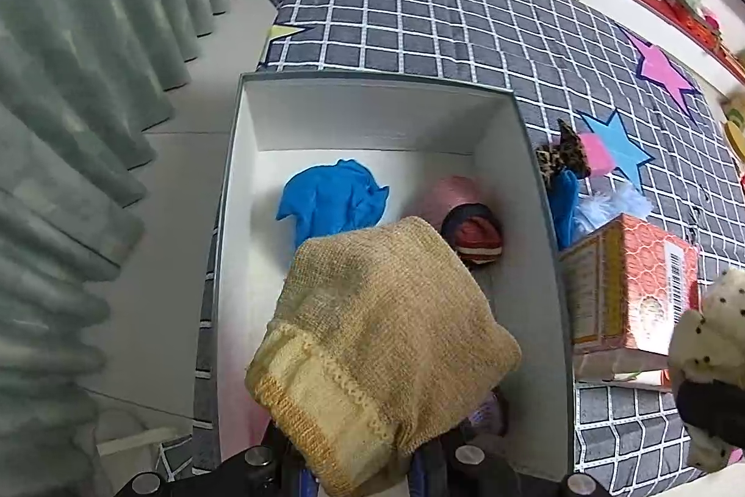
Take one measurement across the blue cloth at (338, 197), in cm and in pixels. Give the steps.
Actual size ≈ 8.1 cm
Opposite edges: (275, 215), (380, 186)
Apparent size = √((380 − 275)² + (215 − 186)²) = 109 px
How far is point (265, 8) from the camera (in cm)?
104.8
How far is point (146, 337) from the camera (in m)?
0.763
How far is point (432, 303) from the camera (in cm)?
9.3
